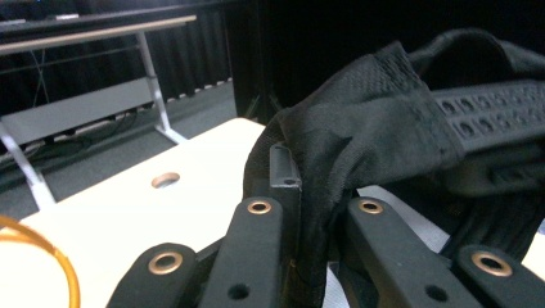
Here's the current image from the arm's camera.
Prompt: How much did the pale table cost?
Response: Can't tell from the photo.

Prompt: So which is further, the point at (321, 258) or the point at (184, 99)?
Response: The point at (184, 99) is deeper.

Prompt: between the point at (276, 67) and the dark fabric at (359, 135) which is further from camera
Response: I'd go with the point at (276, 67).

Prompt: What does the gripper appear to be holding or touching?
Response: It appears to be gripping a piece of dark, strap-like fabric.

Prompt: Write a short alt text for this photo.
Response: A robot gripper at a pale table with dark fabric between its fingers, and another table in the background.

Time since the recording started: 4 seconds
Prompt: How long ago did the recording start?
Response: The recording started 4 seconds ago.

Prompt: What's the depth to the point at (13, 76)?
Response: 145cm.

